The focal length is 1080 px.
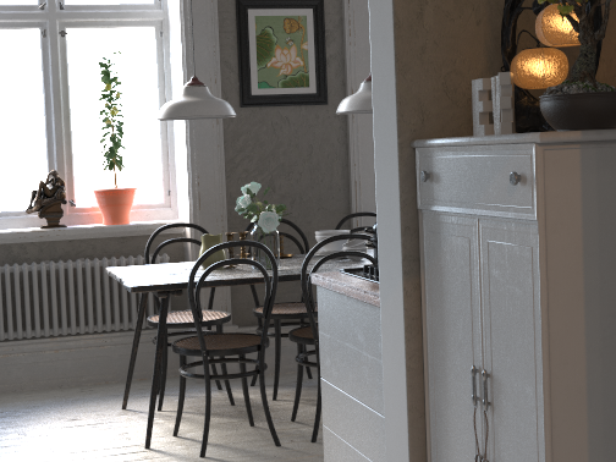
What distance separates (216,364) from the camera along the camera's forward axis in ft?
20.0

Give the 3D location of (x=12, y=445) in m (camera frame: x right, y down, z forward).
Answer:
(-1.34, 0.97, 4.88)

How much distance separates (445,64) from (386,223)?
44 cm

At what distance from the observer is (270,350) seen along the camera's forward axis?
622 centimetres

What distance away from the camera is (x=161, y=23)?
6342 millimetres

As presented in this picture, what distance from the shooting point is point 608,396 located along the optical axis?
88.9 inches

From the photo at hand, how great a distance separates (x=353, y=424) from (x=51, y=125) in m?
3.43

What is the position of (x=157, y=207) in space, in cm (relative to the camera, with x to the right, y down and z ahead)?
(-90, -14, 640)

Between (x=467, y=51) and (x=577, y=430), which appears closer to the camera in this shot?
(x=577, y=430)

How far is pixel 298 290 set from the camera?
627 cm

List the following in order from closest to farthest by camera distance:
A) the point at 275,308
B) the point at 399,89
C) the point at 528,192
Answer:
1. the point at 528,192
2. the point at 399,89
3. the point at 275,308

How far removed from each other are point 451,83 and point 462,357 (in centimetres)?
72

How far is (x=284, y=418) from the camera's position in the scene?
5.21 meters

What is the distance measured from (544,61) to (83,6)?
4.16 metres

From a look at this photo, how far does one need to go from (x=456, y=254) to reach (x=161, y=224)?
12.4ft

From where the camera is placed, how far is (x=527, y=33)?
9.42ft

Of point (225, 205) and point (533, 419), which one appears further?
point (225, 205)

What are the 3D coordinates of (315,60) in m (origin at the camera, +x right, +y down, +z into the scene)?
(0.04, -0.98, 6.21)

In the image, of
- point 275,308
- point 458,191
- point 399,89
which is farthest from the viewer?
point 275,308

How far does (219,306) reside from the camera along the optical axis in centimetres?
611

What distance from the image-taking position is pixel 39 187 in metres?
6.03

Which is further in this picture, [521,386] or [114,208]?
[114,208]

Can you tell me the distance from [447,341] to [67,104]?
13.3ft
